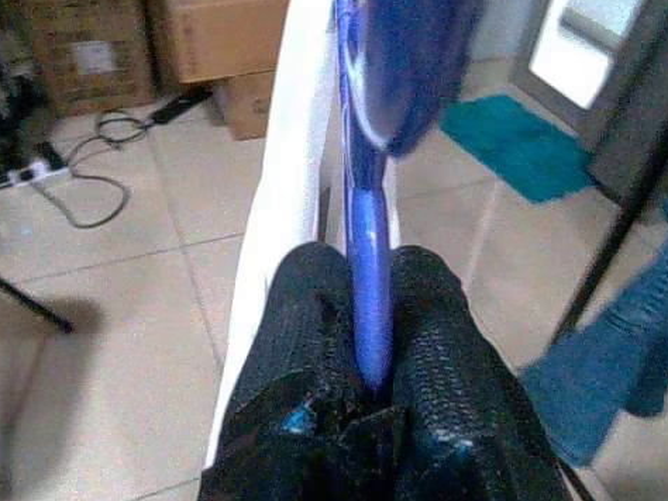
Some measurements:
1. Report the point-to-point distance between the surface at x=283, y=324 and the surface at x=41, y=458.
1.044 m.
2. What is the distance between the camera and the surface at x=41, y=458?
0.937 m.
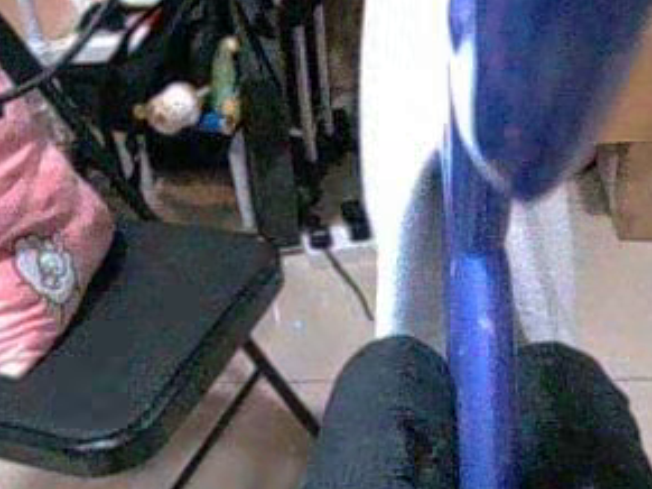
3. Report the point-to-point distance between the surface at x=478, y=312 and the surface at x=68, y=402.
0.894 m.
4. What is the distance between the camera and the surface at x=68, y=402?
0.908 m.
